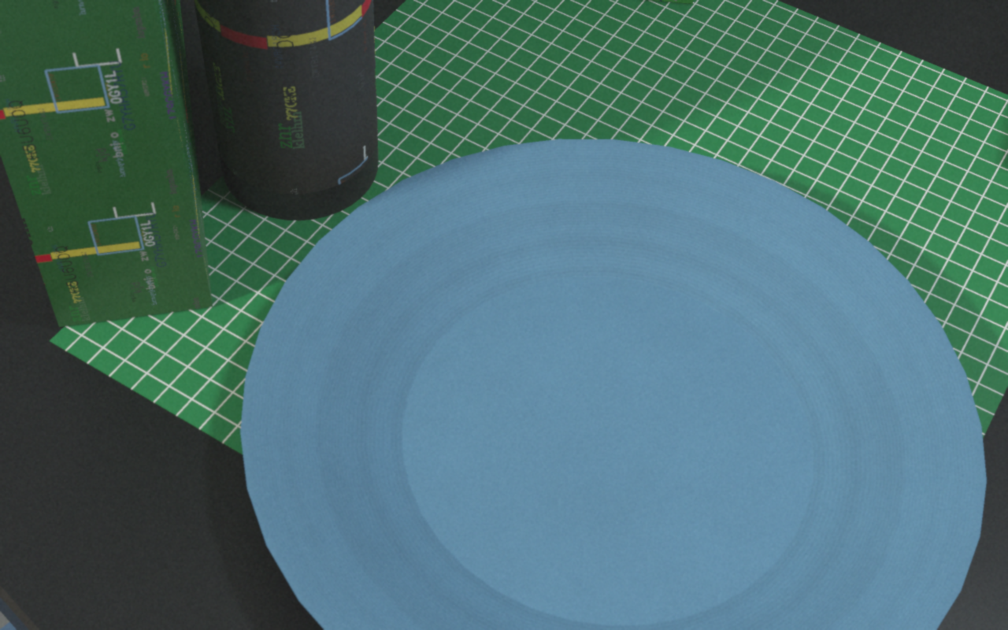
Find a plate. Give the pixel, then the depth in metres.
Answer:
(609, 408), 0.473 metres

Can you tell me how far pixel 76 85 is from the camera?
404mm

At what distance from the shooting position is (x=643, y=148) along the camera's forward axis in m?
0.522

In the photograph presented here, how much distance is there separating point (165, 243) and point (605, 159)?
0.543ft

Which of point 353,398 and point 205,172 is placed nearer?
point 353,398

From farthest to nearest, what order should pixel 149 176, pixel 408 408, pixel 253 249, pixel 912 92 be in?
pixel 912 92, pixel 253 249, pixel 408 408, pixel 149 176

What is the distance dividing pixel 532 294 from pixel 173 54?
0.492ft

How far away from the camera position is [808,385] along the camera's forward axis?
1.578 feet

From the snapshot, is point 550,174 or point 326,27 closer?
point 326,27

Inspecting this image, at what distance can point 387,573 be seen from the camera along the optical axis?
0.422 meters

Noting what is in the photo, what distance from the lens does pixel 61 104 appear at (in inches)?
16.09

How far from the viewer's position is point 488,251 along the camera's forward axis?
1.661 feet

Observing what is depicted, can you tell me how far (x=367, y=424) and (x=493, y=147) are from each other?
0.474ft

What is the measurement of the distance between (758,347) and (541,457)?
92 millimetres

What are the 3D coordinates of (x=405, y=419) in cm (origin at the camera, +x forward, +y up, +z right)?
(46.6, -3.5, -3.3)

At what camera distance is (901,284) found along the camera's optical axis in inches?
19.18

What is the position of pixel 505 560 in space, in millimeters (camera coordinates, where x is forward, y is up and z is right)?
(436, -77, 0)

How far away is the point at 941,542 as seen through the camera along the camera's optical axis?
0.428 m
